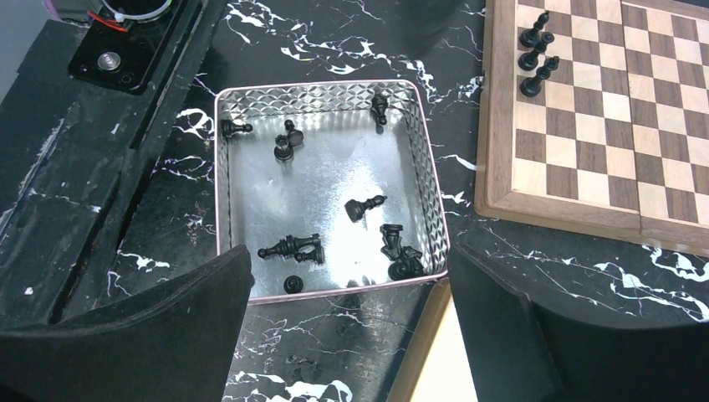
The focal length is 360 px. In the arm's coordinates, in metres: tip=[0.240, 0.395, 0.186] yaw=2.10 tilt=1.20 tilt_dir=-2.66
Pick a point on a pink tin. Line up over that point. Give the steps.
Pink tin: at (316, 85)
Spot straight below the gripper: (326, 290)
Error right in the image ~ -0.014 m
Error up in the image ~ 0.166 m
Image right, in the arm's axes = (cos(yaw), sin(yaw)) = (cos(2.10), sin(2.10)) = (-0.505, 0.863)
Image up, in the arm's axes = (-sin(yaw), cos(yaw)) = (-0.863, -0.505)
Move = error right * image right + error up * image up = -0.014 * (-0.505, 0.863) + 0.166 * (-0.863, -0.505) = (-0.136, -0.096) m
New position = tip + move = (0.240, 0.395) + (-0.136, -0.096) = (0.104, 0.299) m
Length of the move = sqrt((-0.136)**2 + (-0.096)**2) = 0.166 m
Already lined up (within 0.02 m)? 0.166 >= 0.02, so no
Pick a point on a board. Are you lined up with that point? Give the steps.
Board: at (602, 151)
Spot straight below the gripper: (326, 290)
Error right in the image ~ 0.257 m
Error up in the image ~ 0.126 m
Image right, in the arm's axes = (cos(yaw), sin(yaw)) = (cos(2.10), sin(2.10)) = (-0.505, 0.863)
Image up, in the arm's axes = (-sin(yaw), cos(yaw)) = (-0.863, -0.505)
Move = error right * image right + error up * image up = 0.257 * (-0.505, 0.863) + 0.126 * (-0.863, -0.505) = (-0.239, 0.158) m
New position = tip + move = (0.240, 0.395) + (-0.239, 0.158) = (0.001, 0.553) m
Length of the move = sqrt((-0.239)**2 + 0.158**2) = 0.287 m
Lined up (within 0.02 m)? 0.287 >= 0.02, so no
